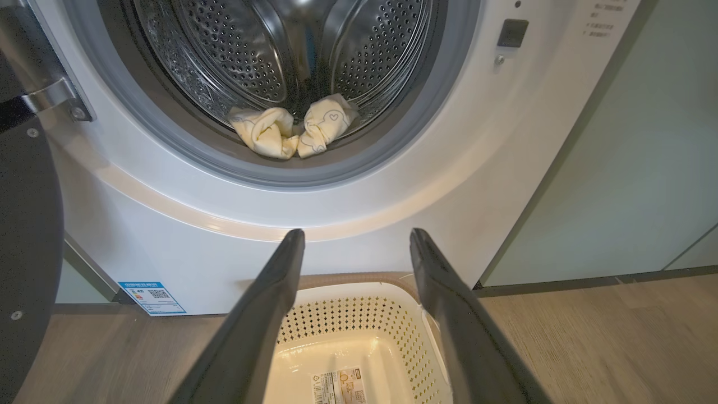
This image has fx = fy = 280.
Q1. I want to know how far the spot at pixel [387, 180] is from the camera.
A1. Approx. 13.2 inches

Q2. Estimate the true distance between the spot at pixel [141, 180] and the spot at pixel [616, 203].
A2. Approx. 24.1 inches

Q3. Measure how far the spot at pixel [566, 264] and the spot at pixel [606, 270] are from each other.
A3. Approx. 4.4 inches

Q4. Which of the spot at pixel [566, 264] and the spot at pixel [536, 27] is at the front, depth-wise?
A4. The spot at pixel [536, 27]

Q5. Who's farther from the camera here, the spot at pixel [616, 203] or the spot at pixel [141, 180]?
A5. The spot at pixel [616, 203]

